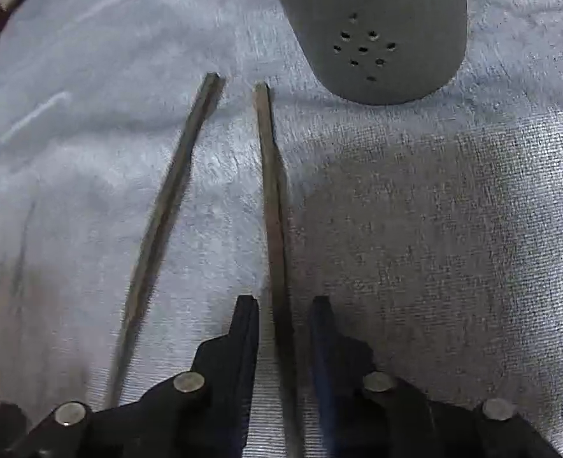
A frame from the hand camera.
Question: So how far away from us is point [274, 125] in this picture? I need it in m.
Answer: 0.168 m.

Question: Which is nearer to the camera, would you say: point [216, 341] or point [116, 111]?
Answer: Point [216, 341].

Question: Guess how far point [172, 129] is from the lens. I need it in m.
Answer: 0.191 m.

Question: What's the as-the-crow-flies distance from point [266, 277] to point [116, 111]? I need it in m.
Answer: 0.150 m.

